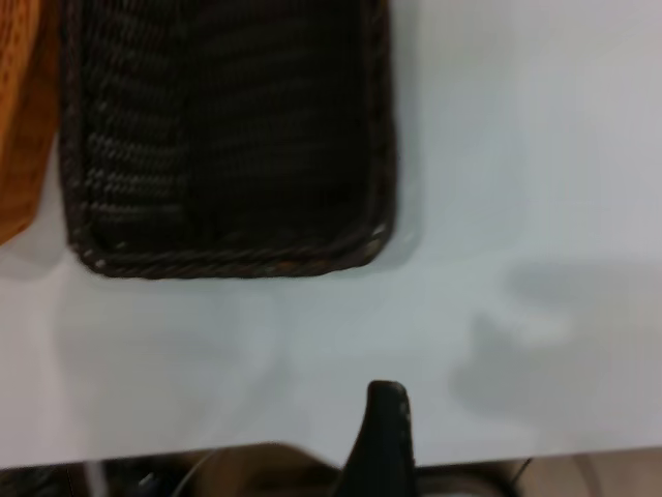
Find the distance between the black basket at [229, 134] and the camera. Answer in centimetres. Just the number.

46.7

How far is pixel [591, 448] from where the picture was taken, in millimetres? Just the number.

403

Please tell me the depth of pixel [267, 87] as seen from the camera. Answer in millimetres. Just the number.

462

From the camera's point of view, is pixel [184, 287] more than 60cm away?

No

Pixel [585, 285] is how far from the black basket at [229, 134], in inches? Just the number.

10.6

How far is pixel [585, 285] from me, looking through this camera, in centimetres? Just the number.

40.7

